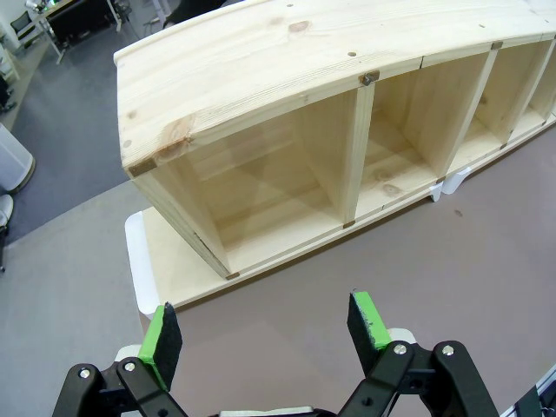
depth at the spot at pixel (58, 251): 147.8 centimeters
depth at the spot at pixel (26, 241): 155.1 centimeters
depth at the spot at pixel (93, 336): 121.6 centimeters
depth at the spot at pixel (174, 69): 25.5 centimeters
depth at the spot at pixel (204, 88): 23.7 centimeters
